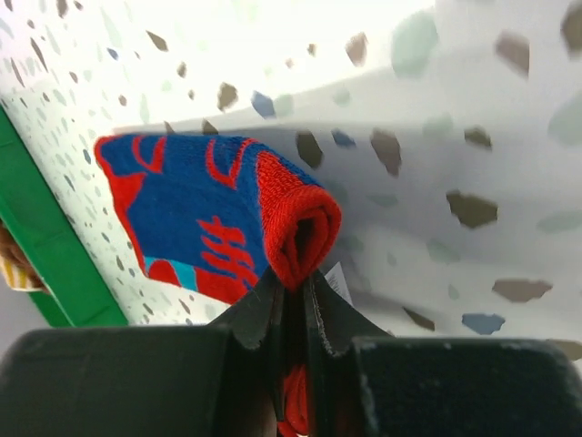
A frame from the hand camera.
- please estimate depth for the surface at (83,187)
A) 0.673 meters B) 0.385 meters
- B) 0.385 meters
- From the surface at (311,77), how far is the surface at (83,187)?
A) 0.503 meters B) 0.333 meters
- B) 0.333 meters
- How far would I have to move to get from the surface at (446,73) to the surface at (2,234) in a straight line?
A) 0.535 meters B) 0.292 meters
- A) 0.535 meters
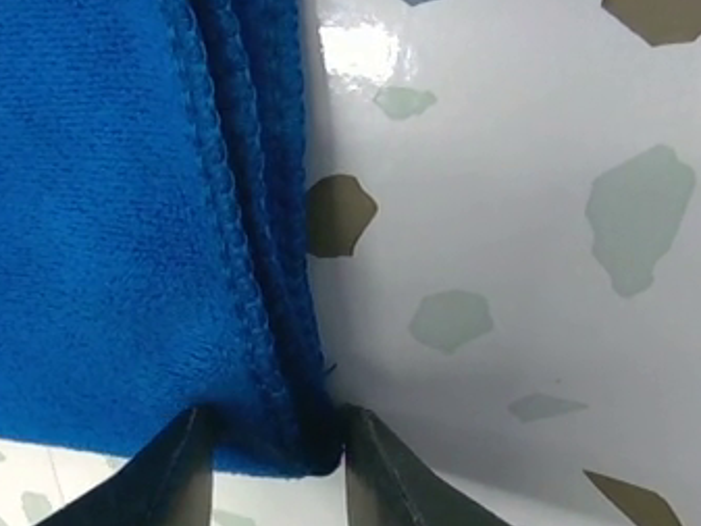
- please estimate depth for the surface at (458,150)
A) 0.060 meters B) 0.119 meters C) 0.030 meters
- B) 0.119 meters
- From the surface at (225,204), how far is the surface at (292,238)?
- 0.014 meters.
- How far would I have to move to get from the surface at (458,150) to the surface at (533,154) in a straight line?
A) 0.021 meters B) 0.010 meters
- B) 0.010 meters
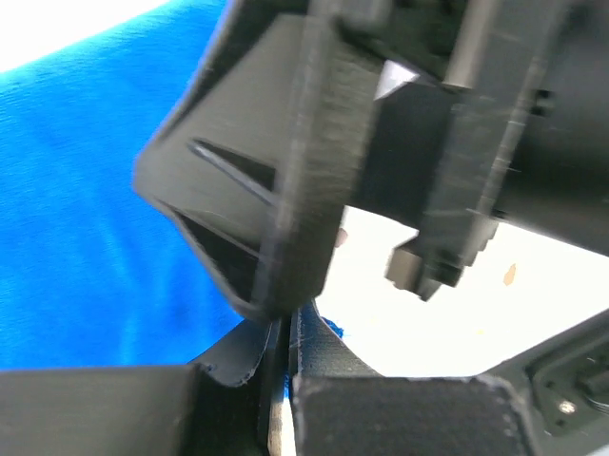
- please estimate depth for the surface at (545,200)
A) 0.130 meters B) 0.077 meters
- B) 0.077 meters
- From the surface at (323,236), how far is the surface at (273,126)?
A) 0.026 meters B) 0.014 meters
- A) 0.026 meters
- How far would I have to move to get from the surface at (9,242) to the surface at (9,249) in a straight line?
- 0.003 meters.
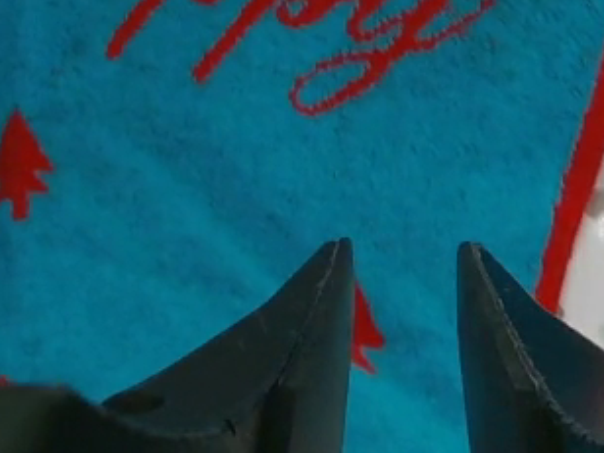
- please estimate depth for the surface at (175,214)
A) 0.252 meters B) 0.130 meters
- A) 0.252 meters
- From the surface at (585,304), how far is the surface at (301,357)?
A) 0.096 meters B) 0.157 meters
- B) 0.157 meters
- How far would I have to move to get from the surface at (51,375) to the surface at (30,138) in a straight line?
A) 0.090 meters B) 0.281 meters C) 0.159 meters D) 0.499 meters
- A) 0.090 meters
